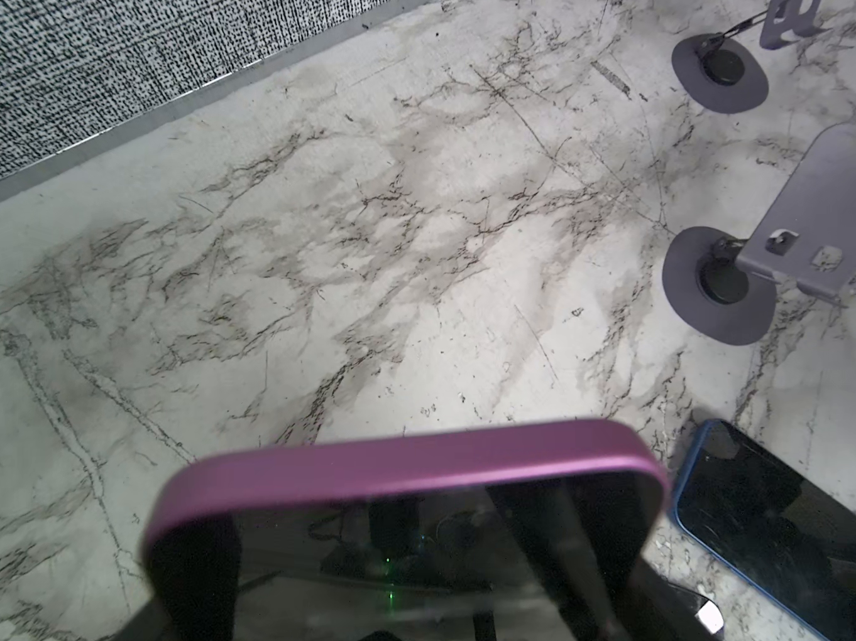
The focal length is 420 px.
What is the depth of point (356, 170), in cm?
31.0
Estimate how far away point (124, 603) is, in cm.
22.0
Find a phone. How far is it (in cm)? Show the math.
Pixel: (769, 523)
Edge pixels: (765, 594), (835, 501)
Size in the image = √((835 - 765)² + (594 - 501)²) = 116 px
True size ≈ 7.2 cm
Depth = focal length · true size / size in the image = 420 · 7.2 / 116 = 26.1 cm
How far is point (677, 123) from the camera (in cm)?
34.5
